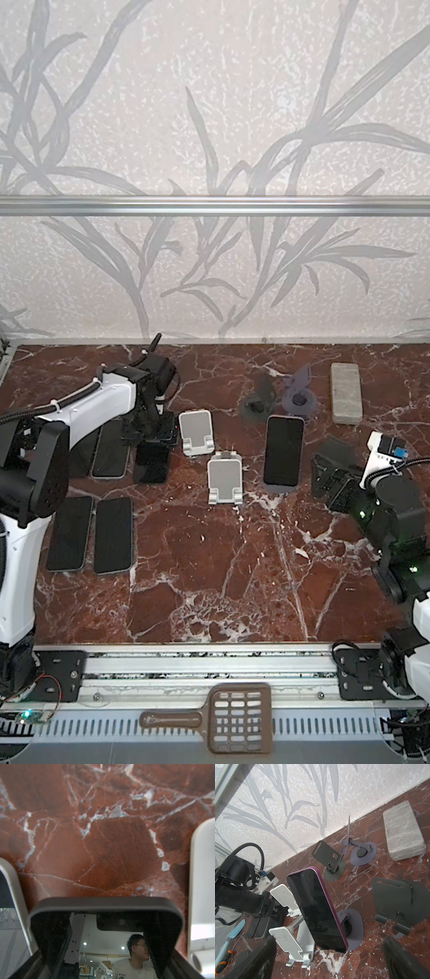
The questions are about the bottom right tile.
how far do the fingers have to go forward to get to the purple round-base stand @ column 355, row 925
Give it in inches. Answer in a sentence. The purple round-base stand @ column 355, row 925 lies ahead of the gripper tips, along the gripper axis, by 4.8 in.
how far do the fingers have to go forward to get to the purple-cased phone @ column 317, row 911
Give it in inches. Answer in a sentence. The purple-cased phone @ column 317, row 911 lies ahead of the gripper tips, along the gripper axis, by 3.5 in.
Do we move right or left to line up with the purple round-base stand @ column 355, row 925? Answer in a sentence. Relative to my fingers, the purple round-base stand @ column 355, row 925 is on my right.
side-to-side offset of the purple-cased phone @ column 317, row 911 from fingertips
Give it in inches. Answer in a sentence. Seen from the wrist camera, the purple-cased phone @ column 317, row 911 is offset from the fingertips by 0.8 in left.
